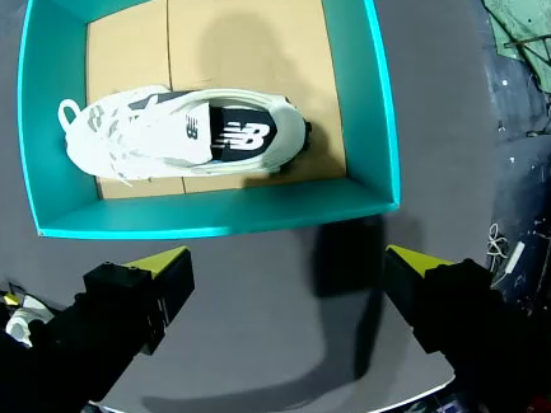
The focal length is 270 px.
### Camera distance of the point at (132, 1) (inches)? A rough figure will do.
Roughly 10 inches.

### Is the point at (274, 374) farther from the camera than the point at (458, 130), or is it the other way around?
The point at (274, 374).

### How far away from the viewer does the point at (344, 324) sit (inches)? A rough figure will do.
Roughly 16 inches.

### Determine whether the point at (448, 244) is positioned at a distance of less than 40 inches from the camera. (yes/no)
Yes.

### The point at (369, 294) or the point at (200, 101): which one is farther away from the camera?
The point at (369, 294).

